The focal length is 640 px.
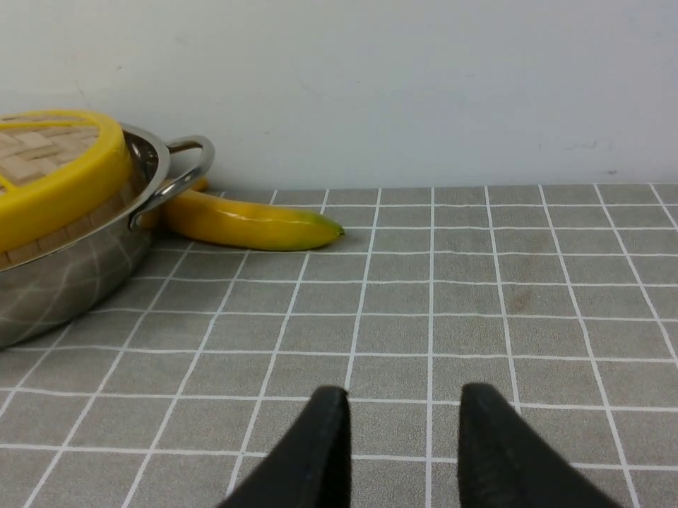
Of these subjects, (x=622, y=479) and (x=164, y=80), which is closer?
(x=622, y=479)

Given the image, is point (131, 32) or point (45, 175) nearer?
point (45, 175)

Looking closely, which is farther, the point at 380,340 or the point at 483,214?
the point at 483,214

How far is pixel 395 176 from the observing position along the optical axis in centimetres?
58.9

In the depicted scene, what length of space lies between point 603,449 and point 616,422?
2.1 centimetres

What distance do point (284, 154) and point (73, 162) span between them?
0.710ft

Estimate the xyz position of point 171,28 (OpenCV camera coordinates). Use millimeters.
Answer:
(-136, -184, 539)

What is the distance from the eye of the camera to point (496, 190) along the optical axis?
563 mm

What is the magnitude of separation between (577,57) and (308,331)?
0.311 m

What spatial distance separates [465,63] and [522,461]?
1.577 ft

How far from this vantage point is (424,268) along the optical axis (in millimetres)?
464

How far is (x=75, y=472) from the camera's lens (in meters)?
0.328

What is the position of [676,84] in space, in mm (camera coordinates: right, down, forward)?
(275, -138, 510)

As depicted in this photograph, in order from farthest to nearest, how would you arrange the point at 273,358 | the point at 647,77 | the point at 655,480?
the point at 647,77 > the point at 273,358 > the point at 655,480

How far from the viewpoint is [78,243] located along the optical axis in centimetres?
39.1

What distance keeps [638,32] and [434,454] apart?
1.230ft

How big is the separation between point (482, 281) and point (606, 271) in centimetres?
8.9

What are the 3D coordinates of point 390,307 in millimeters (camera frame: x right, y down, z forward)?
(34, 36, 425)

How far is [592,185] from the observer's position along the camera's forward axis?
1.830ft

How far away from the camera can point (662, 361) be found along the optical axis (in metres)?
0.359

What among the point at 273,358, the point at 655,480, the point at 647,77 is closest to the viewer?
the point at 655,480

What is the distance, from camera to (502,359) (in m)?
0.371

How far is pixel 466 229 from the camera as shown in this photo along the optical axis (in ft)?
1.664
